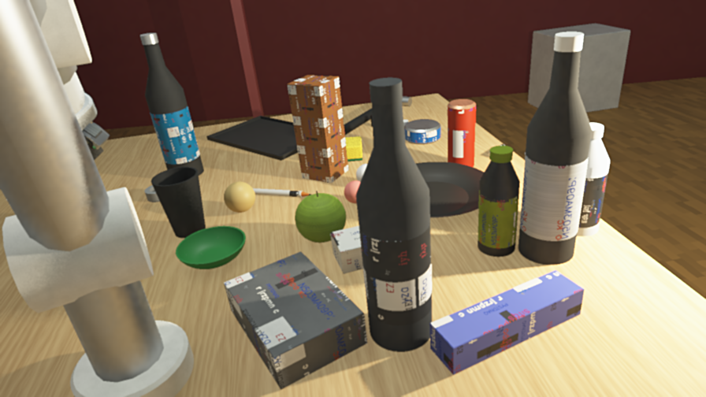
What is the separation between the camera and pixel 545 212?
63.1 centimetres

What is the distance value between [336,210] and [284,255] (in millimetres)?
107

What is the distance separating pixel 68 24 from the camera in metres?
0.441

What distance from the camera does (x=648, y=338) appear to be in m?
0.533

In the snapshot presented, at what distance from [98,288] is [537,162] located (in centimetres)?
51.6

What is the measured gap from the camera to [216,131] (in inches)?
52.19

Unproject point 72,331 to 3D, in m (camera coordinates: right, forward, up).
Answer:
(-0.370, 0.635, -0.176)

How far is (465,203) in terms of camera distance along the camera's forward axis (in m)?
0.832

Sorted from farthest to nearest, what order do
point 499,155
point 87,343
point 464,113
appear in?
point 464,113 > point 499,155 > point 87,343

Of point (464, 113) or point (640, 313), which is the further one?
point (464, 113)

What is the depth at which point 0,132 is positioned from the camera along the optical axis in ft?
1.126

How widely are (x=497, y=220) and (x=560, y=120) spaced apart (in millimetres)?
161

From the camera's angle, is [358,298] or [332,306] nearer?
[332,306]

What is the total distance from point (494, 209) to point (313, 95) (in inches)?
16.07

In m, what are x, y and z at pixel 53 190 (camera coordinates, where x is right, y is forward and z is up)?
(-0.239, 0.384, 0.007)

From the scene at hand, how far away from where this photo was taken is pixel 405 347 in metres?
0.546

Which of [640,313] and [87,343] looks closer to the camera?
[87,343]

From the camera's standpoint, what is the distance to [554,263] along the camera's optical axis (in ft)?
2.175

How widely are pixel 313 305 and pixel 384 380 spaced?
11.7 centimetres

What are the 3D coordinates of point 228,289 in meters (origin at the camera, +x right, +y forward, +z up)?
(-0.156, 0.605, -0.115)

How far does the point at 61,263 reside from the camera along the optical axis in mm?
421

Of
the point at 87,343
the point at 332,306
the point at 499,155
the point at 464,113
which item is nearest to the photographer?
the point at 87,343

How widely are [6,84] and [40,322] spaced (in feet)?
1.495
